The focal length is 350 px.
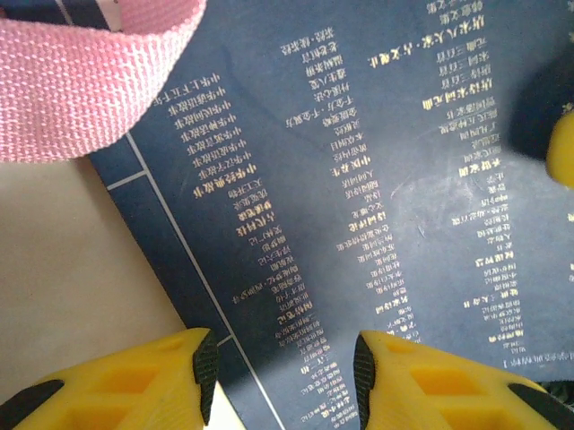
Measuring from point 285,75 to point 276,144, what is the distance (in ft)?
0.052

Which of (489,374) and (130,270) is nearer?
(489,374)

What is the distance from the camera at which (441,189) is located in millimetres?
96

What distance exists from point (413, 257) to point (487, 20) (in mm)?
62

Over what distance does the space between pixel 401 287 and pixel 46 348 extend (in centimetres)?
9.3

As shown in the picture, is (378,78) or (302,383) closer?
(378,78)

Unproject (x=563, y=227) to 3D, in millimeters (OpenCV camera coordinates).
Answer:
(83, 3, 102)

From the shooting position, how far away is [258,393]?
0.111 metres

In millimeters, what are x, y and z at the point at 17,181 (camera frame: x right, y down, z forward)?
(-56, -8, 74)

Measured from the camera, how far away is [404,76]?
85mm

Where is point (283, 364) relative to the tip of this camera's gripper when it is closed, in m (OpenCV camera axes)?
(0.000, 0.011, 0.016)

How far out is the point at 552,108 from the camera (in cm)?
9.1

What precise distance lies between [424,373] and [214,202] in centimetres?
6.0

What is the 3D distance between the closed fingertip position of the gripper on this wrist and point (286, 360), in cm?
1.8

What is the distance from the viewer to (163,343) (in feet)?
0.265

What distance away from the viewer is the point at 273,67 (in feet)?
0.264

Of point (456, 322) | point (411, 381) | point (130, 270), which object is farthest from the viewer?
point (456, 322)

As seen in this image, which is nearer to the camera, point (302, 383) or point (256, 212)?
point (256, 212)

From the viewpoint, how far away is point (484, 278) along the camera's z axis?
10.6cm

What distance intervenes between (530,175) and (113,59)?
105 millimetres

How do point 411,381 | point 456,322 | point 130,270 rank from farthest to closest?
1. point 456,322
2. point 130,270
3. point 411,381

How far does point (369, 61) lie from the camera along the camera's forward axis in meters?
0.083

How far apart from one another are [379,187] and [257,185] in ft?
0.107

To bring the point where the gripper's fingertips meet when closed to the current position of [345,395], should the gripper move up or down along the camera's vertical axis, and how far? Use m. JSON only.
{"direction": "down", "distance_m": 0.026}

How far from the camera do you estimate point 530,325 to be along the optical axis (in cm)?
11.6

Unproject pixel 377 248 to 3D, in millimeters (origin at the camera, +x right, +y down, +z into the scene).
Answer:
(27, 9, 99)

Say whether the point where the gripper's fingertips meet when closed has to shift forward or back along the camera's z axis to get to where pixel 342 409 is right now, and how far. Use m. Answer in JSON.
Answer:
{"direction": "forward", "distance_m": 0.027}
